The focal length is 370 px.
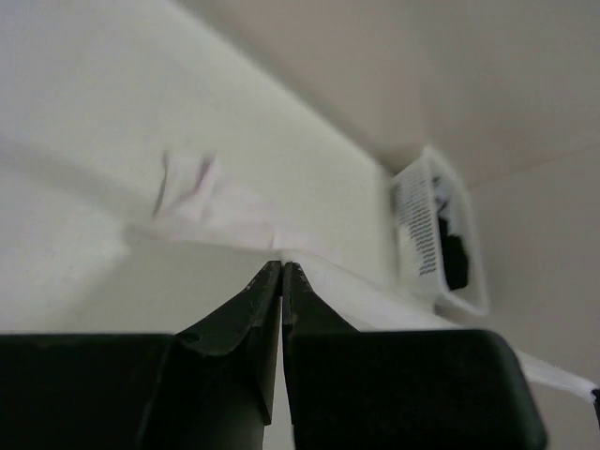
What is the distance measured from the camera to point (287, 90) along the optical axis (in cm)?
64.4

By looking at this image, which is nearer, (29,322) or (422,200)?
(29,322)

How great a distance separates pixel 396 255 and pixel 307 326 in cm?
73.3

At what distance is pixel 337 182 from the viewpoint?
688mm

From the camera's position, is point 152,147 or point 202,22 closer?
point 152,147

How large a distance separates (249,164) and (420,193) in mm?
412

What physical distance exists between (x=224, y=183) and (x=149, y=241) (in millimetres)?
137

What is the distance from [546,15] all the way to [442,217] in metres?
0.410

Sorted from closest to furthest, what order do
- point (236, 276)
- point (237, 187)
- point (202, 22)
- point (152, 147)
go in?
point (152, 147) → point (236, 276) → point (237, 187) → point (202, 22)

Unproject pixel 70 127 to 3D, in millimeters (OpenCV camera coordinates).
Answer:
(-221, -103, 360)

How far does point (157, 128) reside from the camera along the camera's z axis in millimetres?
432

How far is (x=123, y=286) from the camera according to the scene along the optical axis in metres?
0.357

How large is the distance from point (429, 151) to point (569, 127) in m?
0.271

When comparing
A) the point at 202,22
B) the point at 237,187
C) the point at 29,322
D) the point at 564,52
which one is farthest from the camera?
the point at 564,52

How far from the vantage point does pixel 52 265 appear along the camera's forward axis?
0.318 metres

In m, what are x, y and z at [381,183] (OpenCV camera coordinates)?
(0.196, -0.105, 0.815)

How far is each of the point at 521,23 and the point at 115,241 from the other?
632 millimetres

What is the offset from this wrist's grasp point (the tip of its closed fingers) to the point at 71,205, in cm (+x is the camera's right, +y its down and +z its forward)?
(-20.4, -4.0, 19.2)

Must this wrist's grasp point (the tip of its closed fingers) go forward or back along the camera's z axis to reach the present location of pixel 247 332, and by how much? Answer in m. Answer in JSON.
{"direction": "back", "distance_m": 0.072}

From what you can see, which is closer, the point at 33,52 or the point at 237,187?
the point at 33,52

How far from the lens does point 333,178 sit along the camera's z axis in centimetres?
68.0

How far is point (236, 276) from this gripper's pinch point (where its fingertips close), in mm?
321

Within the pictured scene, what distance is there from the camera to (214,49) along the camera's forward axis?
537 mm

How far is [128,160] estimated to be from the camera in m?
0.395

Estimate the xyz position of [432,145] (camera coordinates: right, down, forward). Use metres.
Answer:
(0.314, -0.190, 0.818)

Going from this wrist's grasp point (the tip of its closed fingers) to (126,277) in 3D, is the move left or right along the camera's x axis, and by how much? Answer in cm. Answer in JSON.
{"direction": "left", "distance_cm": 16.1}

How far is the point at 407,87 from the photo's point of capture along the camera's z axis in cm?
66.7
